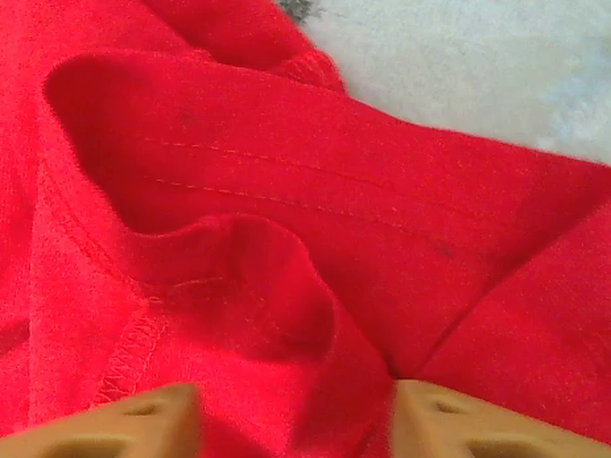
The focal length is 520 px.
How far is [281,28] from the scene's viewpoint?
96 mm

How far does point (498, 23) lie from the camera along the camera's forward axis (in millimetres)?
92

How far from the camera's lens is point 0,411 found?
0.13m

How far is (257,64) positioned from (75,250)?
0.05m

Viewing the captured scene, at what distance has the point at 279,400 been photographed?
10.4 cm

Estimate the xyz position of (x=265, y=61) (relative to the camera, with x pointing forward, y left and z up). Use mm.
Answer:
(97, 8, 32)

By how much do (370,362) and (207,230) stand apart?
39 millimetres

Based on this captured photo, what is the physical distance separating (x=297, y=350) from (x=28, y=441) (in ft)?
0.16

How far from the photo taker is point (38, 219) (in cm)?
10.4

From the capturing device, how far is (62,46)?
0.10 meters

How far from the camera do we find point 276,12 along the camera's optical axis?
3.79 inches

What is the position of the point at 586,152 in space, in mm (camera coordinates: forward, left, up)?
(94, -51, 14)

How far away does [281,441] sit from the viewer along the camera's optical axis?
0.347 feet

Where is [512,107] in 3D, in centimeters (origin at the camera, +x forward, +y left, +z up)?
(9.4, -3.8, 2.2)

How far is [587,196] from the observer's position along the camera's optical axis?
3.55 inches

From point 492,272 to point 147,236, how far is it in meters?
0.06

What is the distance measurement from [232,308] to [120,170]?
35 mm

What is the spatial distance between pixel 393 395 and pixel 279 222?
0.125 ft
